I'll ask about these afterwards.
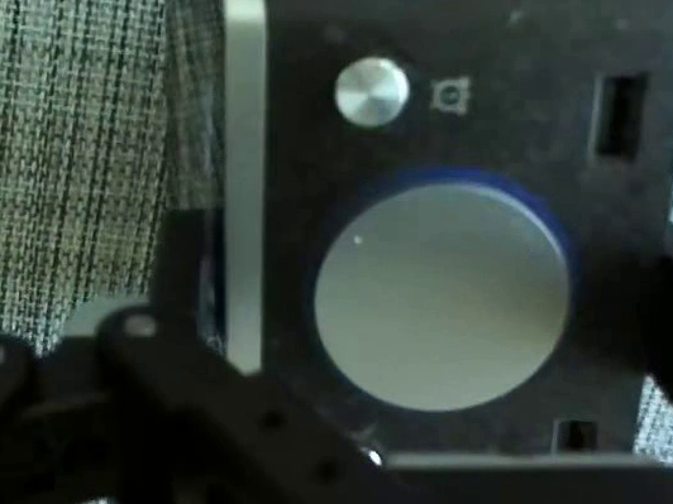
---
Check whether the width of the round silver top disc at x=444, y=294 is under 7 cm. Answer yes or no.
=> Yes.
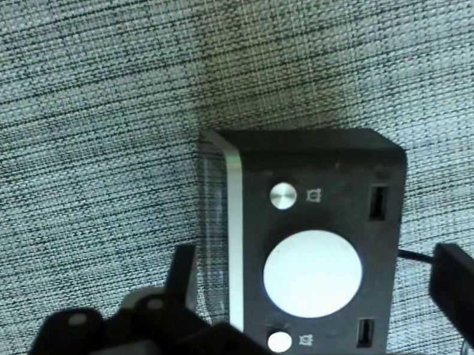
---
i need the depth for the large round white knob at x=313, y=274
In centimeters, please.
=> About 17.7 cm.
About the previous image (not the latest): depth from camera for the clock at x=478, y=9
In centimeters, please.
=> About 13.3 cm.
